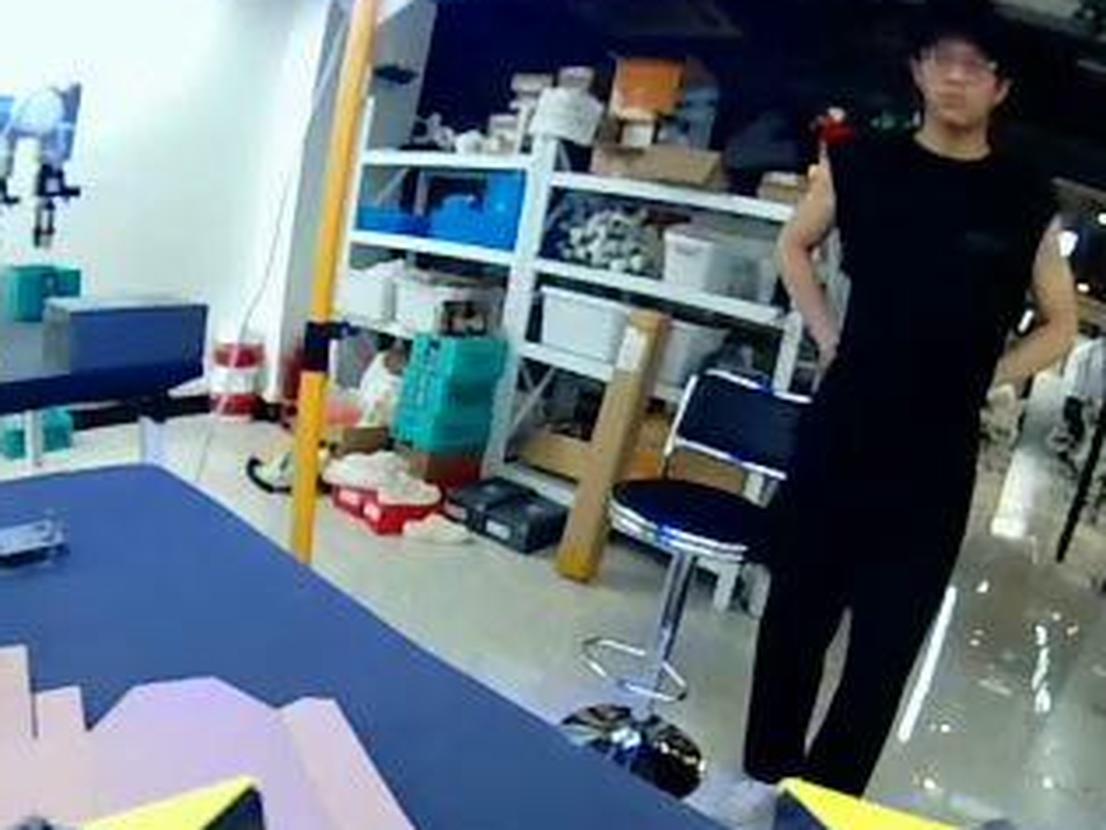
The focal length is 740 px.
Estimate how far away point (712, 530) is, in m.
1.365
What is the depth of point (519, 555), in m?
2.667
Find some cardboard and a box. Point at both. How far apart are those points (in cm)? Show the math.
Cardboard: pixel (638, 362), depth ≈ 244.9 cm
Box: pixel (666, 162), depth ≈ 232.1 cm
Gap across the image ≈ 71.6 cm
Depth gap = 244.9 − 232.1 = 12.8 cm
Straight-line distance = √(gap across the image² + depth gap²) = √(71.6² + 12.8²) = 72.7 cm
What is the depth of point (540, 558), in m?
2.675
